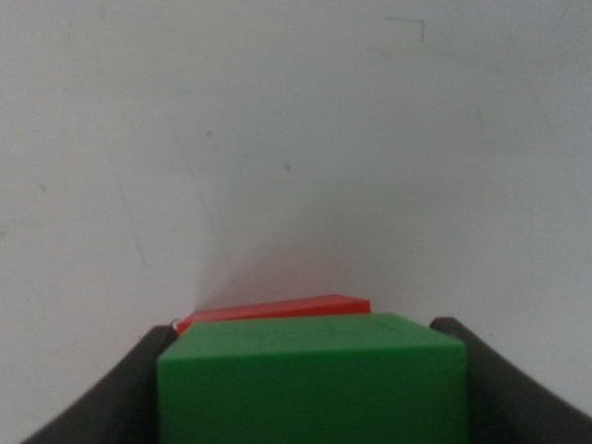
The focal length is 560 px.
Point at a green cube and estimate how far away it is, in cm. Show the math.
Location: (329, 380)
Edge pixels: (158, 379), (464, 379)
Size in the image = 464 - 158 = 306 px
Actual size ~ 5.1 cm
Distance from the camera = focal length * actual size / size in the image = 560 * 5.1 / 306 = 9.3 cm
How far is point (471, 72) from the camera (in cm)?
19.9
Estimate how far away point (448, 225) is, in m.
0.194
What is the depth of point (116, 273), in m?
0.186
